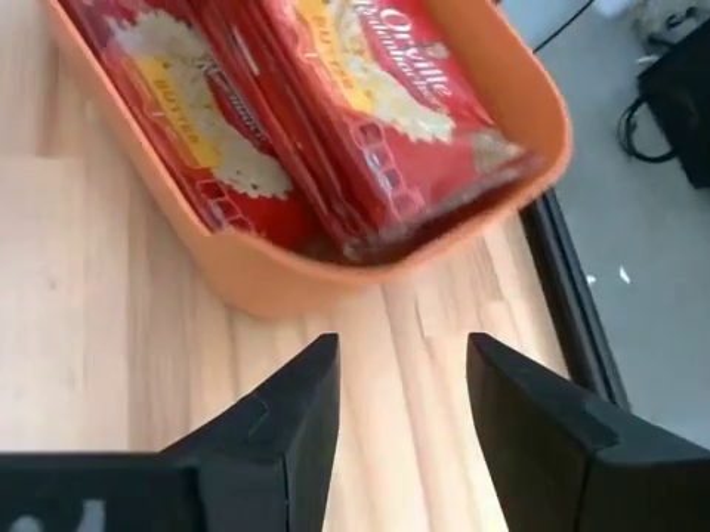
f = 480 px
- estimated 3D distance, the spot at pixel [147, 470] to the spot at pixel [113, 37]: 25.5 cm
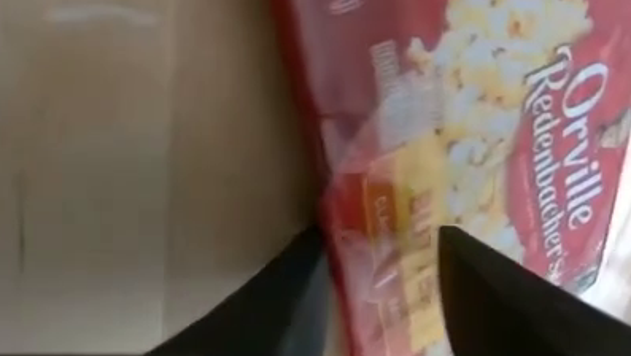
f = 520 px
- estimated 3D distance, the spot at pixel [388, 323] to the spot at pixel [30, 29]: 8.8 cm
